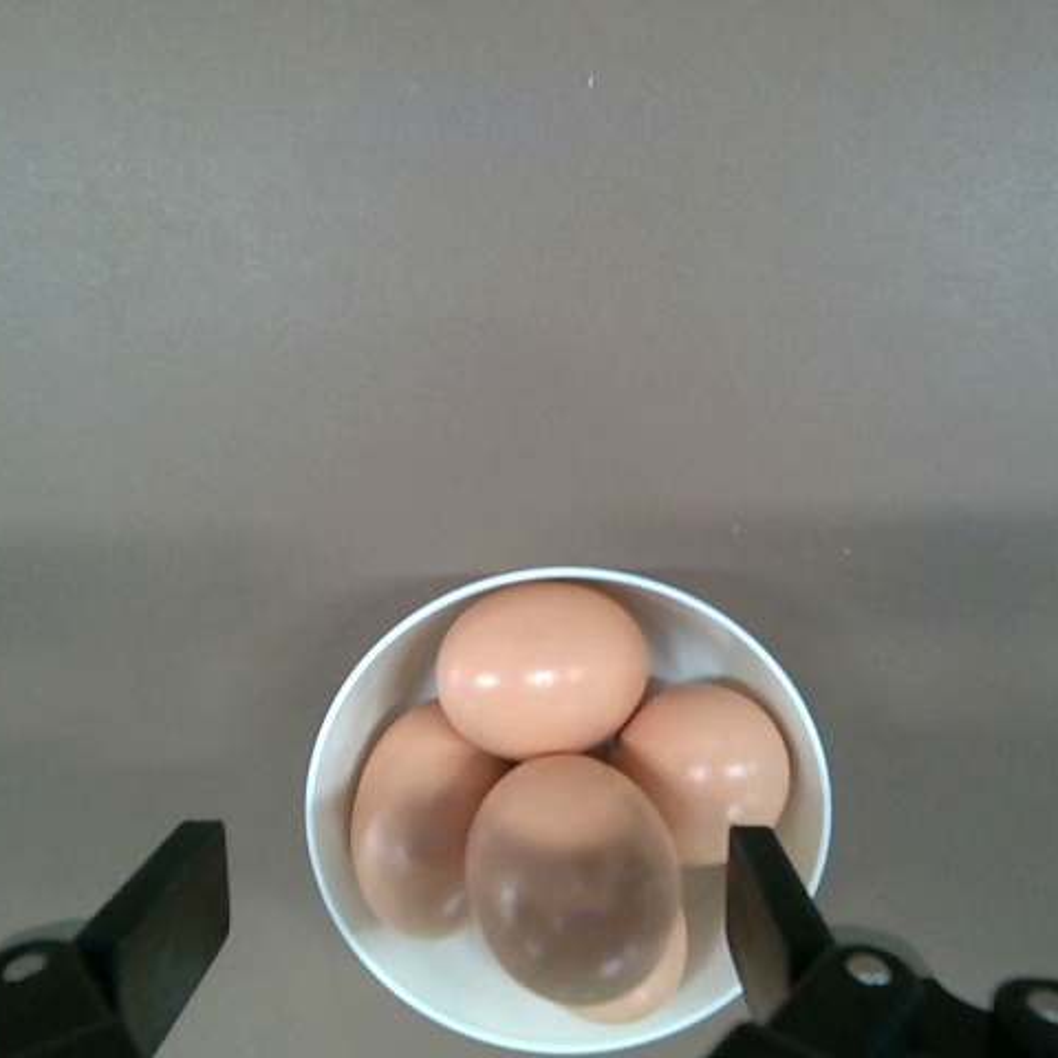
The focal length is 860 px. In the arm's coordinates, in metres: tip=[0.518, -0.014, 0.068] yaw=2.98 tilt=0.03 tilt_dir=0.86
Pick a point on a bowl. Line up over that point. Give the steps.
Bowl: at (340, 776)
Spot straight below the gripper: (488, 819)
Offset right in the image: about -0.036 m
Offset up in the image: about -0.003 m
Image right, in the arm's axes = (cos(yaw), sin(yaw)) = (cos(2.98), sin(2.98)) = (-0.987, 0.161)
Image up, in the arm's axes = (-sin(yaw), cos(yaw)) = (-0.161, -0.987)
Move = offset right * image right + offset up * image up = -0.036 * (-0.987, 0.161) + (-0.003) * (-0.161, -0.987) = (0.036, -0.003) m
Goal = tip + move = (0.518, -0.014) + (0.036, -0.003) = (0.554, -0.017) m
Length of the move = sqrt(0.036^2 + (-0.003)^2) = 0.036 m
Lined up already (within 0.02 m)? 0.036 >= 0.02, so no
